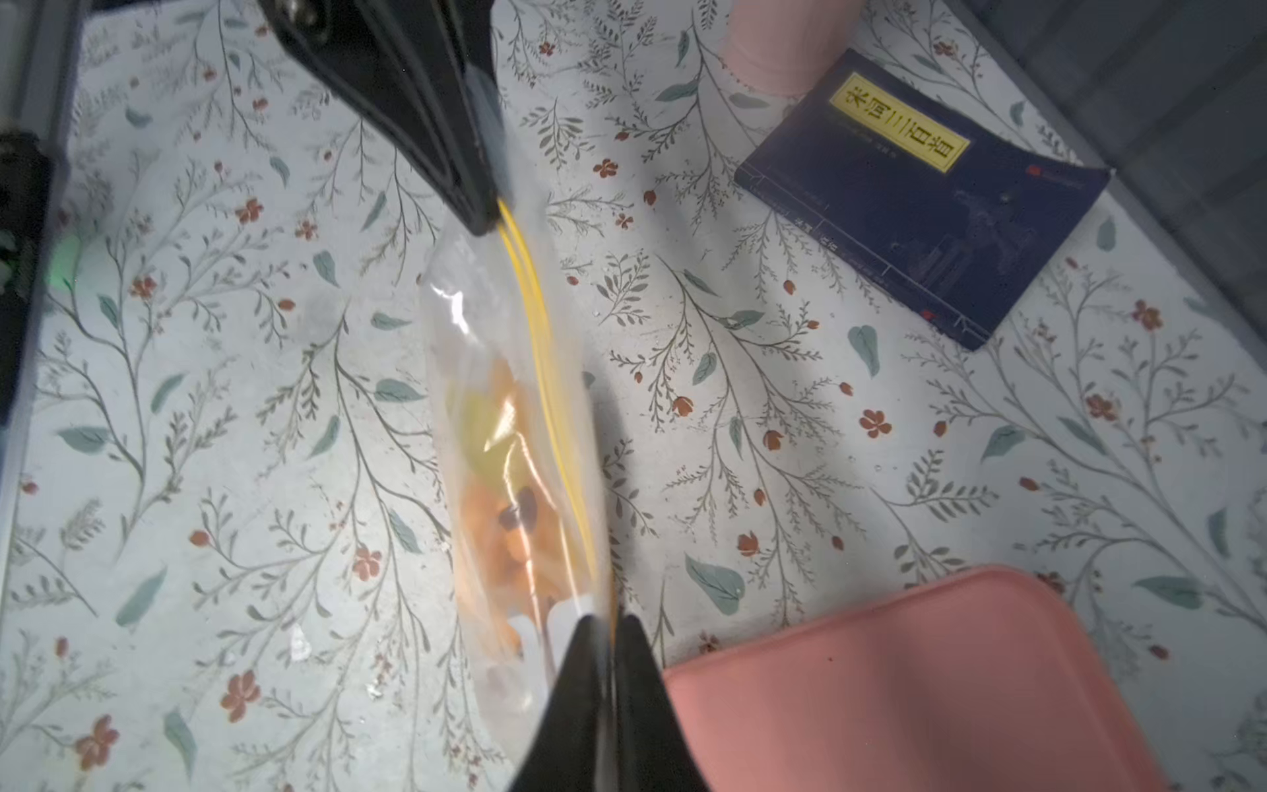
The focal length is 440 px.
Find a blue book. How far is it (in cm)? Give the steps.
Location: (943, 210)
Endpoints: (808, 94), (1043, 265)
Apparent span = √((1043 - 808)² + (265 - 94)²) = 291 px
True span ≈ 17.7 cm
Depth = focal length × true span / apparent span = 440 × 17.7 / 291 = 26.8 cm
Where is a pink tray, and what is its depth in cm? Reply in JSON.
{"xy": [947, 686], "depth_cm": 20.5}
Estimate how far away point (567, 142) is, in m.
0.320
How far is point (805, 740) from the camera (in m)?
0.199
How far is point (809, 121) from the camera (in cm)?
30.6
